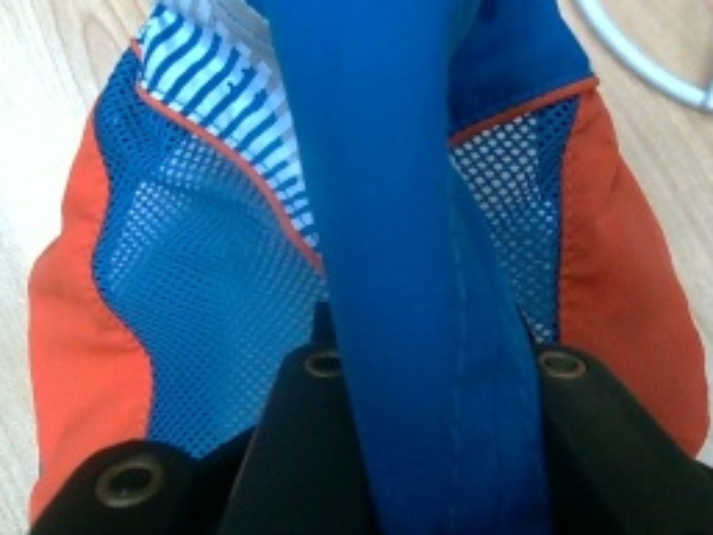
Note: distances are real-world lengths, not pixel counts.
the point at column 79, row 70–the point at column 59, row 145 distance: 2.5 centimetres
the point at column 392, row 469–the point at column 45, row 31 distance: 18.3 centimetres
the point at column 378, row 467–the point at column 520, row 217 distance: 6.9 centimetres
the point at column 378, row 467 camera range: 6.6 centimetres
depth to the point at column 520, row 217: 12.0 centimetres
the point at column 45, row 31 camera distance: 18.5 centimetres
